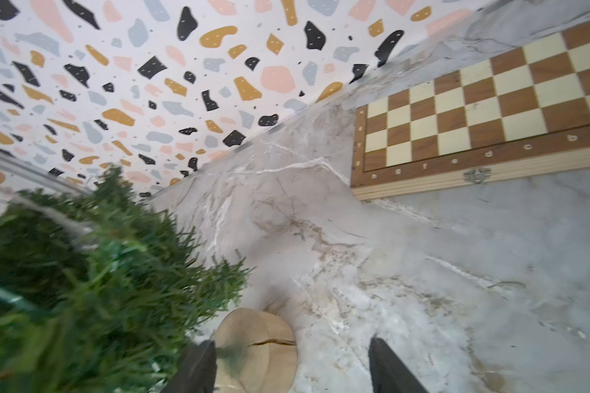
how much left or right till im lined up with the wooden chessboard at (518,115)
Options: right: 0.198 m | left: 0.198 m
right: 0.198 m
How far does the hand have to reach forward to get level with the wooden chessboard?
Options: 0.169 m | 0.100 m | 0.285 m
0.169 m
